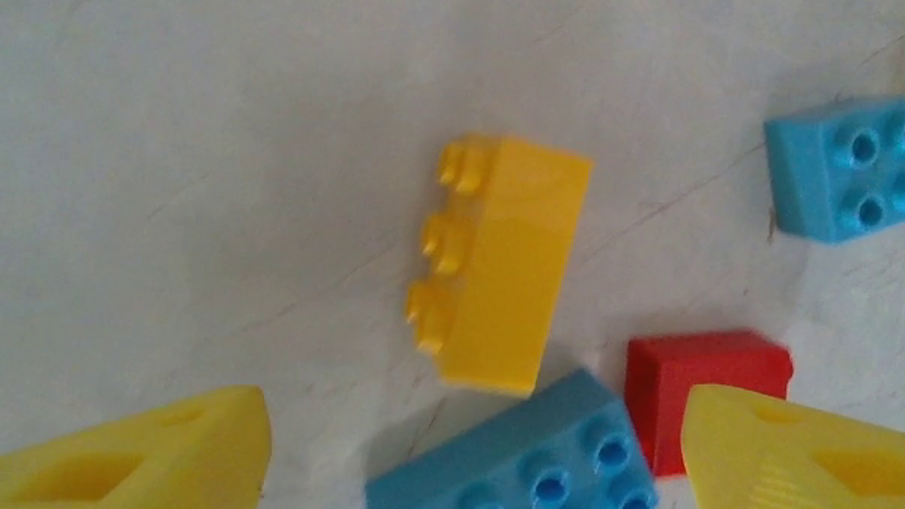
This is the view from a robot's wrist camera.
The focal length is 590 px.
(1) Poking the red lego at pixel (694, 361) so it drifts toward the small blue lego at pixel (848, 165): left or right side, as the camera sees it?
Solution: Left.
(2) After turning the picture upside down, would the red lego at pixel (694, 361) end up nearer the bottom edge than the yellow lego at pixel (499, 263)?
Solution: No.
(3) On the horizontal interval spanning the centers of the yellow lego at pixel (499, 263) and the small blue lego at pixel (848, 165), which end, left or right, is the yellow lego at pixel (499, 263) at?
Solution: Left.
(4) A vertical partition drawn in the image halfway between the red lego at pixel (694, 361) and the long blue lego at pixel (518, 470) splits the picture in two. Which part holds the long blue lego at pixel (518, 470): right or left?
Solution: Left.
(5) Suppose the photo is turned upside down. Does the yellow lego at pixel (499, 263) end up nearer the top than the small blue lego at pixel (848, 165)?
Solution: Yes.
